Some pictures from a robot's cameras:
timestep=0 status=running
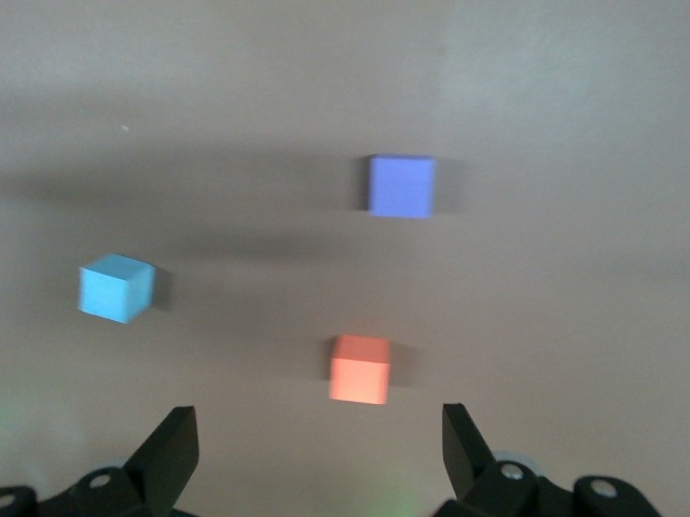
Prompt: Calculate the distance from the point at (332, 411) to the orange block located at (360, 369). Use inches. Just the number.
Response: 5.5

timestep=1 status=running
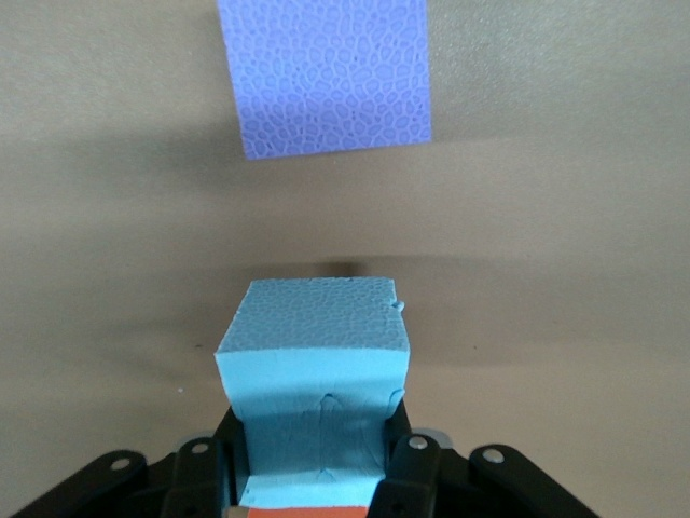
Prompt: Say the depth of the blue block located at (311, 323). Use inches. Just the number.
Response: 5.6

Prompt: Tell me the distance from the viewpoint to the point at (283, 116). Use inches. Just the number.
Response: 5.5

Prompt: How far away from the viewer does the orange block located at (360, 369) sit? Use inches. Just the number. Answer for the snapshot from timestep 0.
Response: 20.2

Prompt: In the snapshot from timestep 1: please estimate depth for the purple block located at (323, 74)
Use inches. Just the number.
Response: 5.2

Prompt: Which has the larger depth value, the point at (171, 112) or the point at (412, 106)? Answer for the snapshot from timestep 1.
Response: point at (171, 112)

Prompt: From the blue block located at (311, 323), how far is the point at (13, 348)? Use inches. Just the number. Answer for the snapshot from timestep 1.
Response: 8.3

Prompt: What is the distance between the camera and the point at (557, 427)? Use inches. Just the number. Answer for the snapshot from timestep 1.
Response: 9.5

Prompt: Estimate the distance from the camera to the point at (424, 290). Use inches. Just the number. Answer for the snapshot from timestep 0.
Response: 20.8

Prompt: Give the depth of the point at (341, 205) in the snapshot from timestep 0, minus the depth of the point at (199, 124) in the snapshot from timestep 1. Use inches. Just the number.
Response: 12.5

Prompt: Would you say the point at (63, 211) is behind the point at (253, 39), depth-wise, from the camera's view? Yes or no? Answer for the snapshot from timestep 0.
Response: Yes.

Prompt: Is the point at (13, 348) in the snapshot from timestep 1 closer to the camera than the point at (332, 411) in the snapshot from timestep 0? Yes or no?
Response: Yes.

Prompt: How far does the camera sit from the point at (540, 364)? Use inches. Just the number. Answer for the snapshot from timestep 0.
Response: 21.4

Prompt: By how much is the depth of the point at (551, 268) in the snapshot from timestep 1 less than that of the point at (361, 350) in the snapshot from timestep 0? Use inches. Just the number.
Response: 12.9

